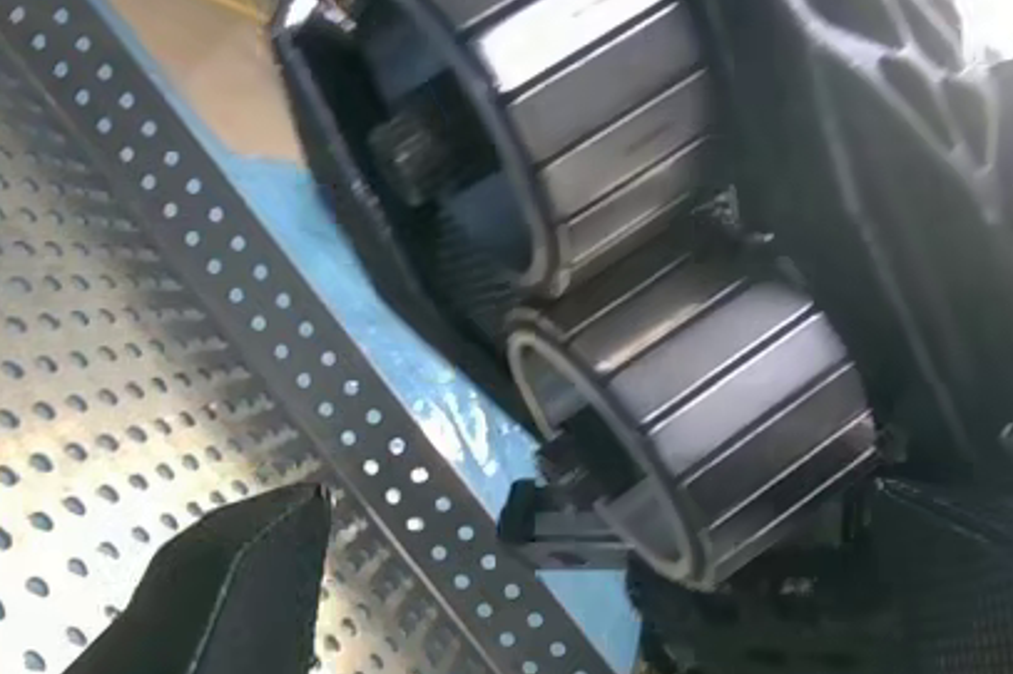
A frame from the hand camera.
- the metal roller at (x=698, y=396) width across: 1.1 in
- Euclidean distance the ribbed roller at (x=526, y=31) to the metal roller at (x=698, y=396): 1.4 in
